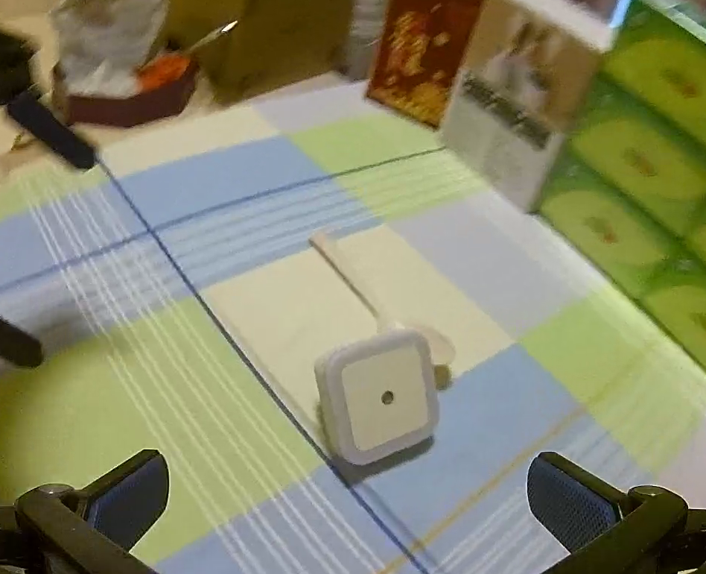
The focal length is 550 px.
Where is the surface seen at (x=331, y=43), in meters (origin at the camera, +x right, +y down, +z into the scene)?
(-0.053, -0.627, 1.344)

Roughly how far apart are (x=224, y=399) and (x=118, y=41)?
98.1 centimetres

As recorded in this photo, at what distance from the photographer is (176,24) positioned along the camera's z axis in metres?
1.10

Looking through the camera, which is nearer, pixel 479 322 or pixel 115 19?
pixel 479 322

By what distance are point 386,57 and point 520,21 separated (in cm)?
16.2

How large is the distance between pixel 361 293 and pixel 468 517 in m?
0.17

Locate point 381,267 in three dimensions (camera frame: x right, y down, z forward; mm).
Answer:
(21, -14, 418)

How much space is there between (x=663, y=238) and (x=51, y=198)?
0.50 meters

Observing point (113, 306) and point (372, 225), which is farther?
point (372, 225)

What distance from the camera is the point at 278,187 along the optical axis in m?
0.46

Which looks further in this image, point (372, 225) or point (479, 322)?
point (372, 225)

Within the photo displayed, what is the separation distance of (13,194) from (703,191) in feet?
1.80

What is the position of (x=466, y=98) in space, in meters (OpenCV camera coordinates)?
(0.111, -0.185, 0.520)

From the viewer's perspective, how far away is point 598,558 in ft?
0.21

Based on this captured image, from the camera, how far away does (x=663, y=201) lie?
405mm

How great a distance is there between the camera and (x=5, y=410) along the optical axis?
266mm

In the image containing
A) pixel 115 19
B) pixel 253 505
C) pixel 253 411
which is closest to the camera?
pixel 253 505

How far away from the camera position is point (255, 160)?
48.0 centimetres

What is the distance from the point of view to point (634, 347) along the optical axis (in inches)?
16.58

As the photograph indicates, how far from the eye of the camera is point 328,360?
27.7 cm

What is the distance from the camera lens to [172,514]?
254 millimetres

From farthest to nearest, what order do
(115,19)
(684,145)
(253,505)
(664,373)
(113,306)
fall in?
(115,19), (664,373), (684,145), (113,306), (253,505)

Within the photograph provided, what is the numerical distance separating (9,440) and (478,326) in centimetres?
31.6
